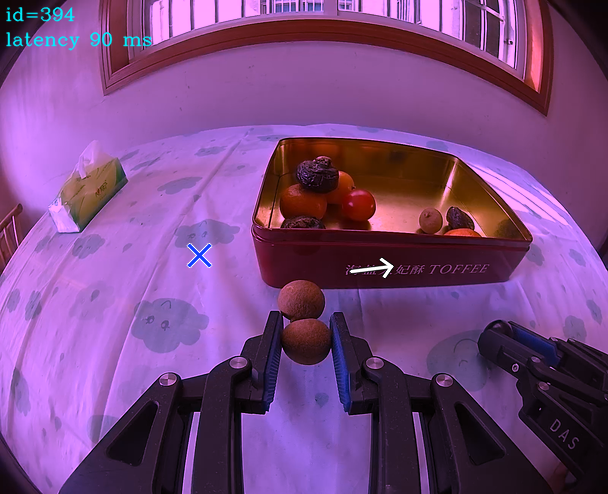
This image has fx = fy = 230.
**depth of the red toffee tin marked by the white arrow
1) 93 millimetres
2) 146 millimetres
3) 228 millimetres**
2

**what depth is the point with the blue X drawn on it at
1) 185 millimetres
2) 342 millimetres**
1

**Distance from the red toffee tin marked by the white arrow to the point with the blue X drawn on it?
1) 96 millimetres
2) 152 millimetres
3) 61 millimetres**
2

